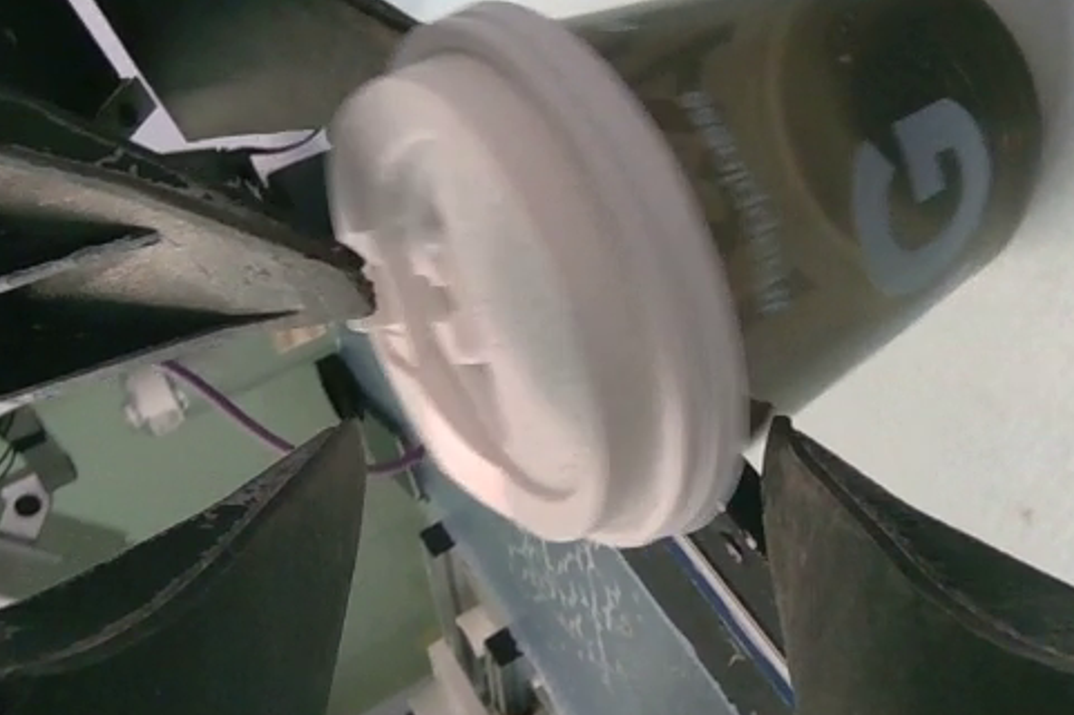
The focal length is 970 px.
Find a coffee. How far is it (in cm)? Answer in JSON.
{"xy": [670, 193], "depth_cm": 12.3}
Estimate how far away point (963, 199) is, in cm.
15.8
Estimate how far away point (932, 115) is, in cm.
15.3
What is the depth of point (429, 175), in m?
0.139
